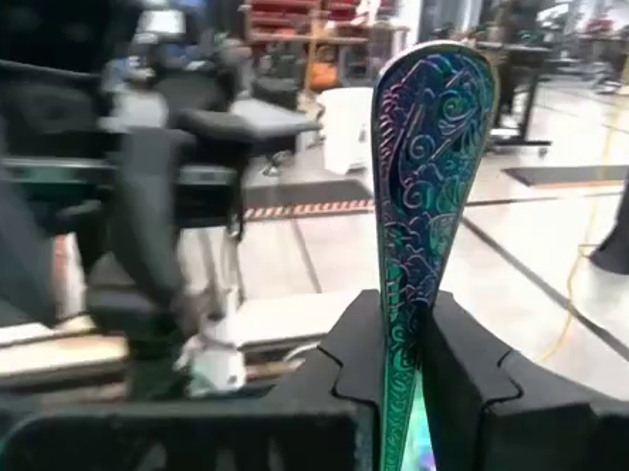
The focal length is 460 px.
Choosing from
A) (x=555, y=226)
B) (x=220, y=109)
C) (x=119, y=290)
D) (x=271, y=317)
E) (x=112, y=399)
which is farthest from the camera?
(x=555, y=226)

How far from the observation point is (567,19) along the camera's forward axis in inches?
182.38

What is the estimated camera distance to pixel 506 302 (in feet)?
6.972

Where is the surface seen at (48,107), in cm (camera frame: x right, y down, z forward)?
(-10.0, -4.9, 18.3)

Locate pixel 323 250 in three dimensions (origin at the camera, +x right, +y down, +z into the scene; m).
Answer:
(0.054, 0.080, 2.507)

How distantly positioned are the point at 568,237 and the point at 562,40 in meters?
3.097

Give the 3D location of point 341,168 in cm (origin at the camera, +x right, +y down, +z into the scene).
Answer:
(22.0, -52.8, 359.4)

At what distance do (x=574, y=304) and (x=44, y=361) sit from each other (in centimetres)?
223.5

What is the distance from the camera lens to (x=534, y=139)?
4.330 m

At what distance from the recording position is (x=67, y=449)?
3.6cm

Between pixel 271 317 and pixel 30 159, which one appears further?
pixel 271 317

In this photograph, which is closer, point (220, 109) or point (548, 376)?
point (548, 376)

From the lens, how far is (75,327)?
1.832ft

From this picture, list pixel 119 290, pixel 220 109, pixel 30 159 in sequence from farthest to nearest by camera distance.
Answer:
pixel 119 290, pixel 220 109, pixel 30 159

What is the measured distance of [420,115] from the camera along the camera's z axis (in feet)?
0.246

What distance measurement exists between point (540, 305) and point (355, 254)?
3.139 feet

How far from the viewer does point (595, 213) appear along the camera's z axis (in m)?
3.007

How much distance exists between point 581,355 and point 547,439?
2108 mm

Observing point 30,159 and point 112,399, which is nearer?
point 30,159

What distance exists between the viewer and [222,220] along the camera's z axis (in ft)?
0.829

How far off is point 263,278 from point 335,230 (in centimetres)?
64.1

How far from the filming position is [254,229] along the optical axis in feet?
8.871

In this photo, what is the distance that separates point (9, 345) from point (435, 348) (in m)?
0.576
